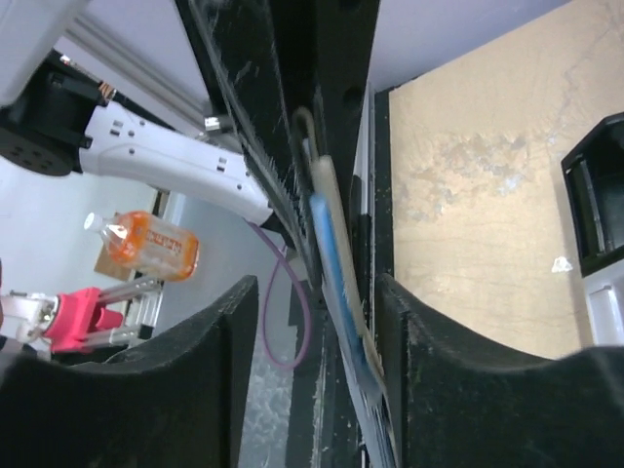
Prompt: Estimate the distance that separates the spot at x=405, y=371 and the spot at x=546, y=116. (in centimetres)
Response: 45.1 cm

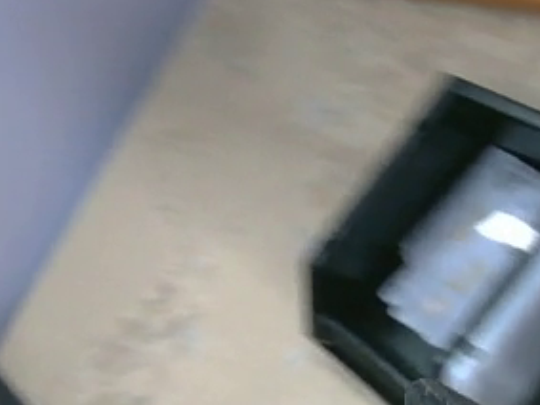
Prompt: Estimate the distance that separates the spot at x=443, y=300 and the spot at x=392, y=291. (in centimetres)
Response: 3.8 cm

